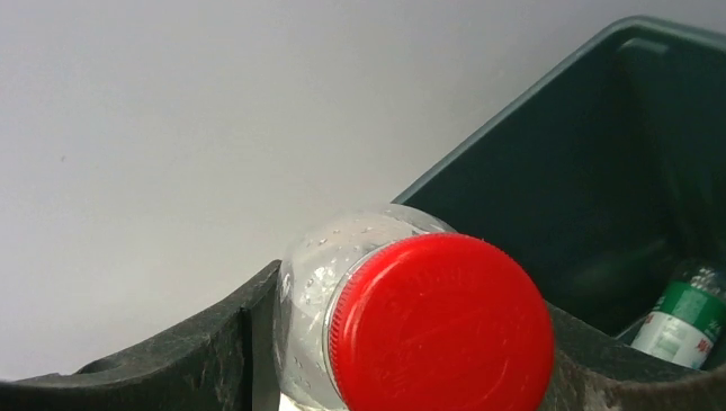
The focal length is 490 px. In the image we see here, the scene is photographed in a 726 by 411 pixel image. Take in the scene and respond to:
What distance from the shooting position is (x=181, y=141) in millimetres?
509

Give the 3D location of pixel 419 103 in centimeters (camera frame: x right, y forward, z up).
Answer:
(5.5, 47.2, 9.9)

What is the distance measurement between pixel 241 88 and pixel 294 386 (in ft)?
1.285

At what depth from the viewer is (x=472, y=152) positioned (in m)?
0.373

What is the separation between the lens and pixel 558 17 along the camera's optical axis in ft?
1.333

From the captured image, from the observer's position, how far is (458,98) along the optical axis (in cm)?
46.6

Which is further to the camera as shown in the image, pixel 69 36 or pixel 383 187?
pixel 383 187

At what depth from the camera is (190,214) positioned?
589 millimetres

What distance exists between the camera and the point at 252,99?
475 mm

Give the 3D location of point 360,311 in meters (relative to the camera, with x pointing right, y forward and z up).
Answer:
(0.000, 0.072, -0.016)

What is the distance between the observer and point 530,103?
36.5 cm

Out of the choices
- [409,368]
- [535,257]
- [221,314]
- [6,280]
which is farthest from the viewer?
[6,280]

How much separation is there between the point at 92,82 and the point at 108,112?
3.2cm

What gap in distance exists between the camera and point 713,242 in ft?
1.428

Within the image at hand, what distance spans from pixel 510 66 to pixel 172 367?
42.8 centimetres

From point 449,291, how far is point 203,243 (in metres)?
0.596

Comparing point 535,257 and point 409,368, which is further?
point 535,257

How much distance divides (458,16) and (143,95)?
297mm

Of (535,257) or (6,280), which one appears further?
(6,280)

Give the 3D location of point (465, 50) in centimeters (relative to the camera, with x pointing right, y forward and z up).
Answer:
(9.2, 43.2, 13.9)

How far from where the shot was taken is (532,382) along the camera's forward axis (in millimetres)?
74

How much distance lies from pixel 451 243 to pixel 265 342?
62 millimetres

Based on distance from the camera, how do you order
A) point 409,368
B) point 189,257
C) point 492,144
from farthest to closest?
point 189,257
point 492,144
point 409,368
